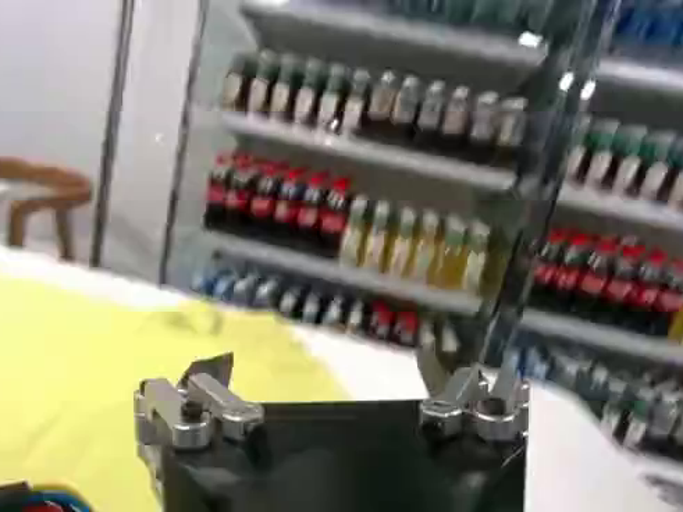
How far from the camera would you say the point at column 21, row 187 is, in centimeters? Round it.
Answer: 171 cm
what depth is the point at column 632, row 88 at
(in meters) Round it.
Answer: 1.30 m
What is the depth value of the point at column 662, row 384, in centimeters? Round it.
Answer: 142 cm
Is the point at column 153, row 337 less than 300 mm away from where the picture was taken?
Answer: No
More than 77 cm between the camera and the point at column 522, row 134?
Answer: Yes
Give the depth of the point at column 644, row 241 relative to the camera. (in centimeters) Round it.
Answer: 155 cm
